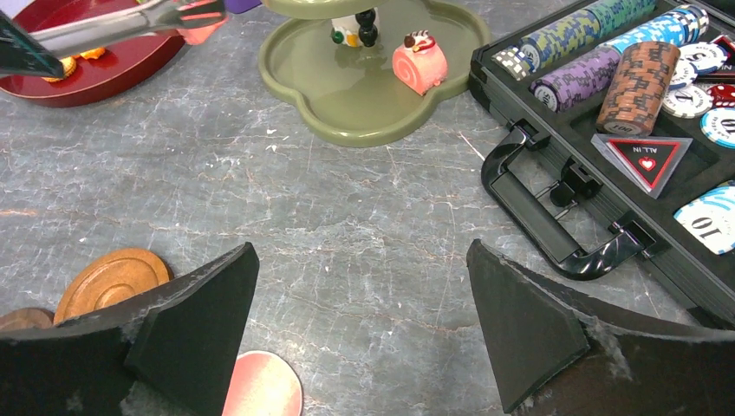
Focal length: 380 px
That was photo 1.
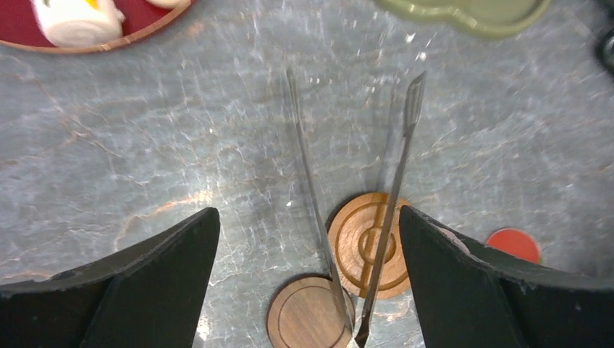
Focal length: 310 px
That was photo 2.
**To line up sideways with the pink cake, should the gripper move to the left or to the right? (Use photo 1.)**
right

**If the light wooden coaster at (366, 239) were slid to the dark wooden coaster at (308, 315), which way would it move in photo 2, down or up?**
down

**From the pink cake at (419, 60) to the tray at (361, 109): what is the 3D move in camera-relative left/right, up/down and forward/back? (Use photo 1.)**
left by 6.1 centimetres, down by 4.0 centimetres, forward by 3.4 centimetres

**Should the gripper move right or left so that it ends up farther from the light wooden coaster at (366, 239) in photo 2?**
left

